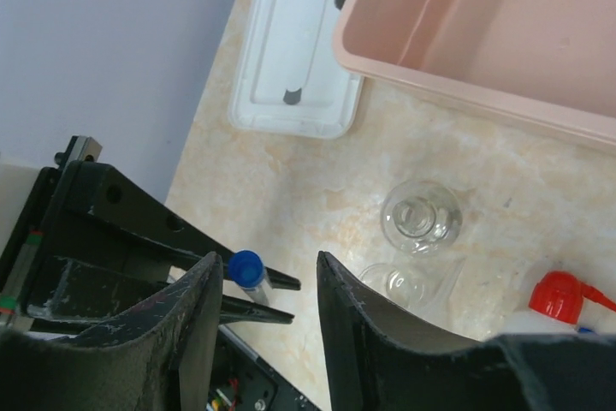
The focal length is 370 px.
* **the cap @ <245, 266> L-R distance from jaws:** 0.009m left
